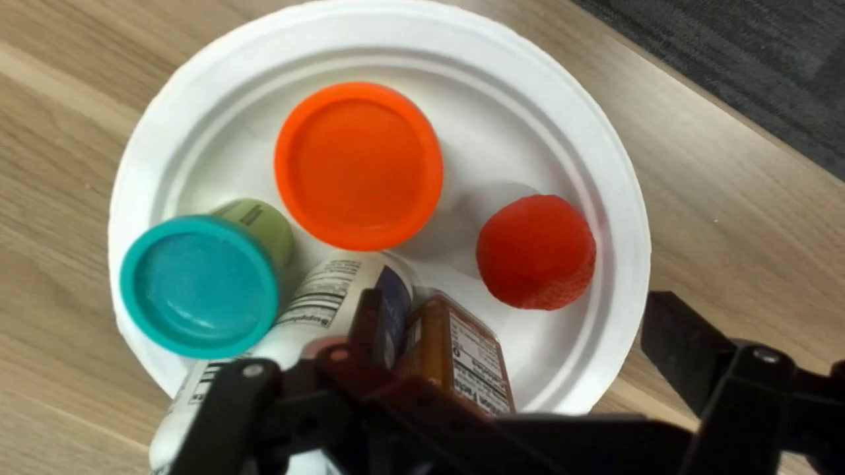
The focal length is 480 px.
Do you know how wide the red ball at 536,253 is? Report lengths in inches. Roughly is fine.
2 inches
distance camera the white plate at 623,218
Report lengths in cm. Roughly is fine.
19 centimetres
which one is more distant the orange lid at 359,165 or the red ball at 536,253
the red ball
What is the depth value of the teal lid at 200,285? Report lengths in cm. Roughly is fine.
16 centimetres
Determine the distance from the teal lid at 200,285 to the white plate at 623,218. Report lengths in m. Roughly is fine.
0.15 metres
